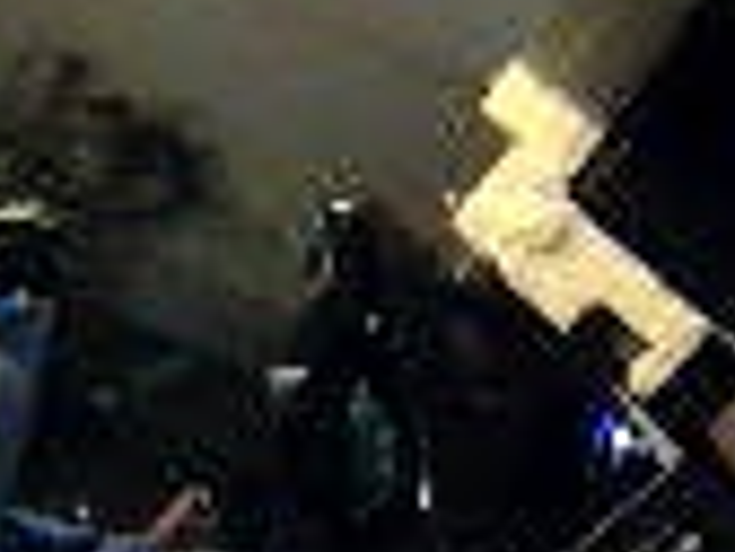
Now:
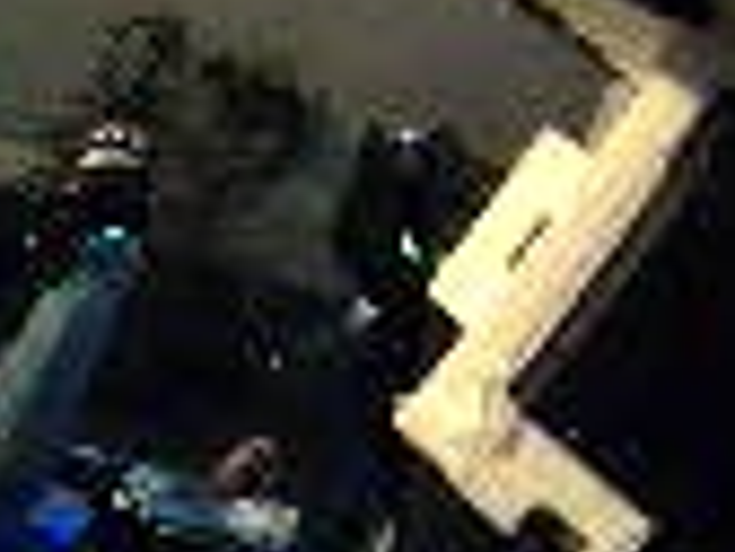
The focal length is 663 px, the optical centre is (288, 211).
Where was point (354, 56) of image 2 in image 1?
[250, 112]
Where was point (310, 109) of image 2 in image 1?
[199, 160]
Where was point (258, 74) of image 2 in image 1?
[153, 120]
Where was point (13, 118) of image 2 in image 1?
out of view
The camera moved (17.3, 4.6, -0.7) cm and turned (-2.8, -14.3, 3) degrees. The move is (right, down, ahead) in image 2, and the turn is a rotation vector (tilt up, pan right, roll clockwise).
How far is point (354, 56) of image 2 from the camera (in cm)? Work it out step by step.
Same point in image 1: (250, 112)
Lens distortion: small
Corrected for the turn = (250, 112) rotated by (2.8, 14.3, -3) degrees = (411, 74)
Disparity in x = 411 - 354 = 57 px
Pixels from centre = 411 - 288 = 123 px
Depth = (focal length * move right - pixels from centre * move ahead) / disparity = (663 * 17.3 - 123 * (-0.7)) / 57 = (11469.9 - (-86.1)) / 57 = 11556 / 57 = 202.7 cm
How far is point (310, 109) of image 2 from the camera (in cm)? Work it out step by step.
Same point in image 1: (199, 160)
Lens distortion: small
Corrected for the turn = (199, 160) rotated by (2.8, 14.3, -3) degrees = (362, 128)
Disparity in x = 362 - 310 = 52 px
Pixels from centre = 362 - 288 = 74 px
Depth = (focal length * move right - pixels from centre * move ahead) / disparity = (663 * 17.3 - 74 * (-0.7)) / 52 = (11469.9 - (-51.8)) / 52 = 11521.7 / 52 = 221.6 cm
